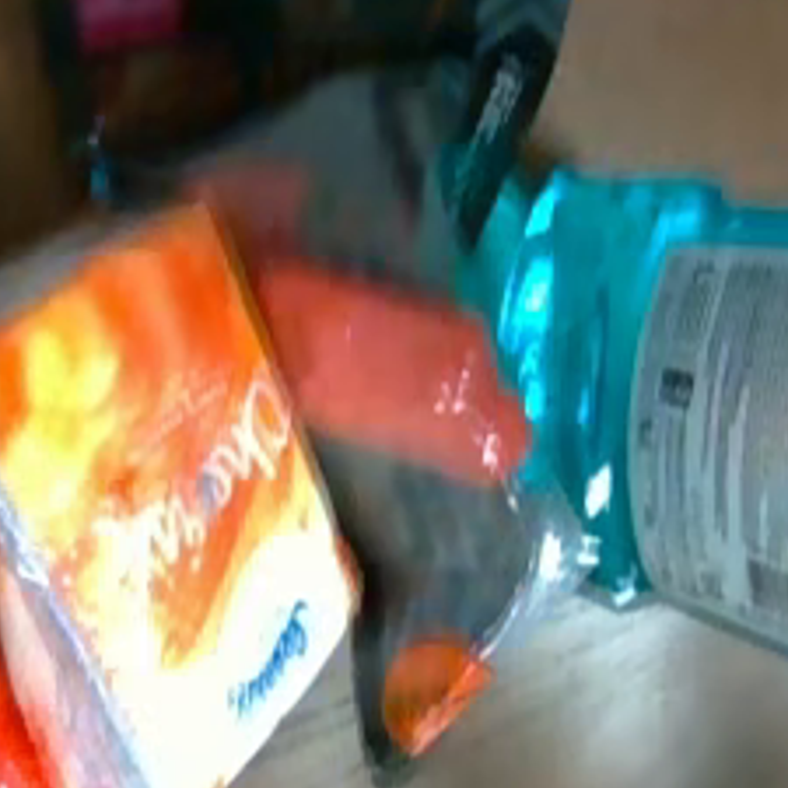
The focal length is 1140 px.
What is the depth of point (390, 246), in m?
0.170
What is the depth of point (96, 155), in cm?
17.3
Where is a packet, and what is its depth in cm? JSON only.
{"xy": [85, 397], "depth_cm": 14.0}
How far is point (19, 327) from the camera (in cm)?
13.4
